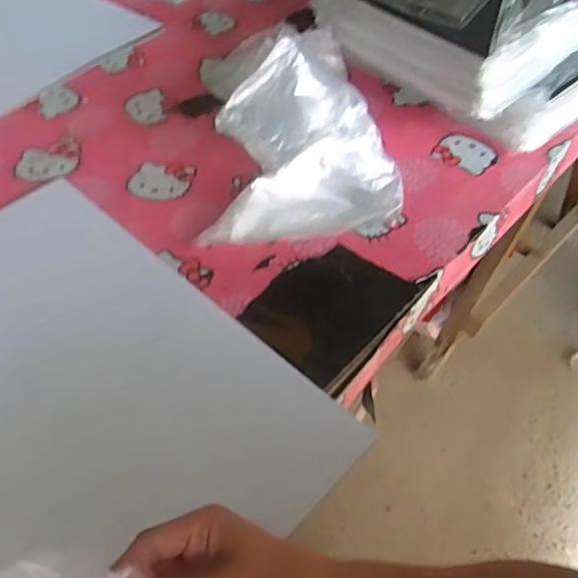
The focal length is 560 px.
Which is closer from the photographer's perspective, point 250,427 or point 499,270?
point 250,427

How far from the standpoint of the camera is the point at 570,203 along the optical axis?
71.19 inches

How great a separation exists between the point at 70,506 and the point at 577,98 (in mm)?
798

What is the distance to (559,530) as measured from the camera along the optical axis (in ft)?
4.556

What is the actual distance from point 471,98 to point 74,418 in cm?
60.9

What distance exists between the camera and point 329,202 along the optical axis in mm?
701

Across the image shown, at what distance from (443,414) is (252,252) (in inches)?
40.81

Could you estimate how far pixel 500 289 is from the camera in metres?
1.425

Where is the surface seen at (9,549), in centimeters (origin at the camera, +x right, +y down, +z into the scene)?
(-26.0, 24.3, 52.2)

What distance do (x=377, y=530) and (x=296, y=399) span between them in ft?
3.036

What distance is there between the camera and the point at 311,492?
557mm

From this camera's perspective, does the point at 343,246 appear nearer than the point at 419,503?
Yes

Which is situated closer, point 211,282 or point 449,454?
point 211,282

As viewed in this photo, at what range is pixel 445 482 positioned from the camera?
138.1cm

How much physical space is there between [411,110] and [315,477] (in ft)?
1.845

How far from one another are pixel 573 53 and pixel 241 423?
0.683m

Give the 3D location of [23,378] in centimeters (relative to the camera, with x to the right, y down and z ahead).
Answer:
(-28.0, 9.4, 59.2)

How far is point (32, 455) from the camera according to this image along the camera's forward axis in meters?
0.569

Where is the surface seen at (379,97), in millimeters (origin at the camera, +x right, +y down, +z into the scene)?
(140, -298, 874)

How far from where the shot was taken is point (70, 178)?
730mm

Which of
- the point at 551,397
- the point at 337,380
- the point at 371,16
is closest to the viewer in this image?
the point at 337,380

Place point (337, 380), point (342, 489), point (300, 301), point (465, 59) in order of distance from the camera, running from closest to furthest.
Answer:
1. point (337, 380)
2. point (300, 301)
3. point (465, 59)
4. point (342, 489)

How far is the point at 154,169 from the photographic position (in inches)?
29.53
